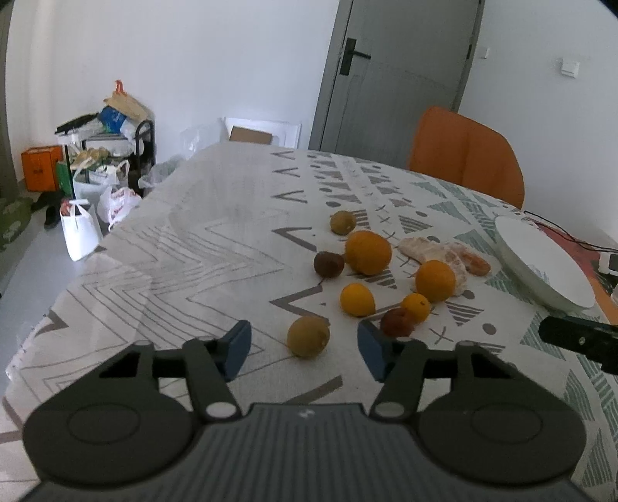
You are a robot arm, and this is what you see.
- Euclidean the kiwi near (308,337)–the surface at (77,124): 2.01 m
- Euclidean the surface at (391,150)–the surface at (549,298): 1.64 m
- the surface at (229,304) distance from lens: 0.20 m
